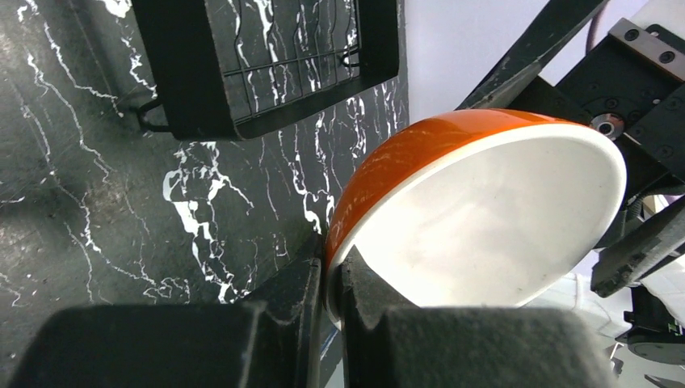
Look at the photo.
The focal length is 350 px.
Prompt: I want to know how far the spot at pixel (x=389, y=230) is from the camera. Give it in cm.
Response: roughly 14.9 cm

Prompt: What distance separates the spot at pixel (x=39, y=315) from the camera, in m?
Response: roughly 0.172 m

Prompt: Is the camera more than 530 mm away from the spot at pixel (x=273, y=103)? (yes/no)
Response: no

